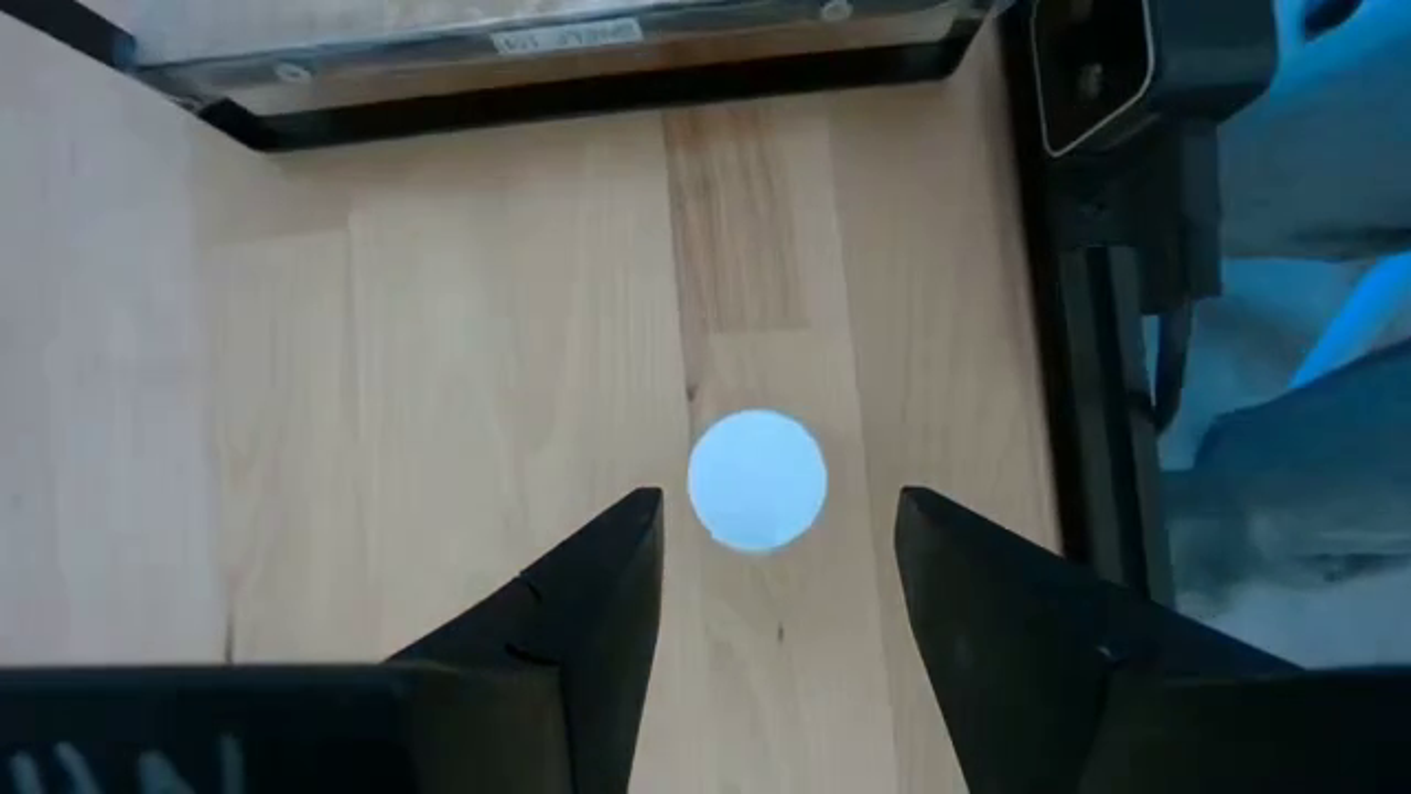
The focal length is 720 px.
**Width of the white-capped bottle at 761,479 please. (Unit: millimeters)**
26

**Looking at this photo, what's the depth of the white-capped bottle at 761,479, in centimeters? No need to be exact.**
13

